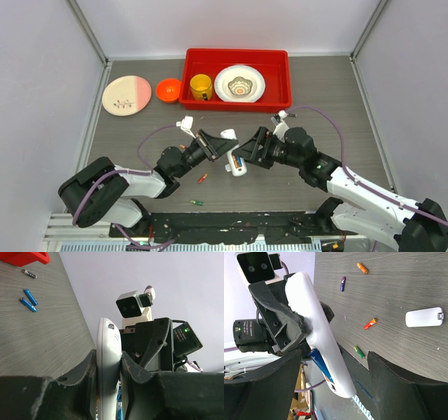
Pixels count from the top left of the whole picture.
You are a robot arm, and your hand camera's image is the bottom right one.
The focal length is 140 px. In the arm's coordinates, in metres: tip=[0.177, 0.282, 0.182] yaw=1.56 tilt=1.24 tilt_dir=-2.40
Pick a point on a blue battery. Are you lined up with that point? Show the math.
Blue battery: at (320, 362)
Where the gripper would land, going straight down: (424, 342)
Gap right in the picture ~ 0.003 m
Gap up in the picture ~ -0.008 m
Picture right, in the arm's axes = (cos(yaw), sin(yaw)) = (cos(1.56), sin(1.56)) = (0.011, 1.000)
Picture up, in the arm's axes = (-sin(yaw), cos(yaw)) = (-1.000, 0.011)
Move = gap right * picture right + gap up * picture up = 0.003 * (0.011, 1.000) + (-0.008) * (-1.000, 0.011) = (0.008, 0.003) m
Goal = tip + move = (0.177, 0.282) + (0.008, 0.003) = (0.185, 0.285) m
Length of the move = sqrt(0.008**2 + 0.003**2) = 0.009 m
Lined up (within 0.02 m)? 0.009 < 0.02, so yes
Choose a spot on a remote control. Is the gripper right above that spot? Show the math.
Remote control: at (315, 327)
Where the gripper would land, going straight down: (424, 342)
Gap right in the picture ~ 0.013 m (measured in the arm's xy plane; from this camera angle, the point appears left of the landing spot)
Gap up in the picture ~ 0.028 m
Picture right, in the arm's axes = (cos(yaw), sin(yaw)) = (cos(1.56), sin(1.56)) = (0.011, 1.000)
Picture up, in the arm's axes = (-sin(yaw), cos(yaw)) = (-1.000, 0.011)
Move = gap right * picture right + gap up * picture up = 0.013 * (0.011, 1.000) + 0.028 * (-1.000, 0.011) = (-0.028, 0.013) m
Goal = tip + move = (0.177, 0.282) + (-0.028, 0.013) = (0.149, 0.295) m
Length of the move = sqrt((-0.028)**2 + 0.013**2) = 0.031 m
Lined up (within 0.02 m)? 0.031 >= 0.02, so no
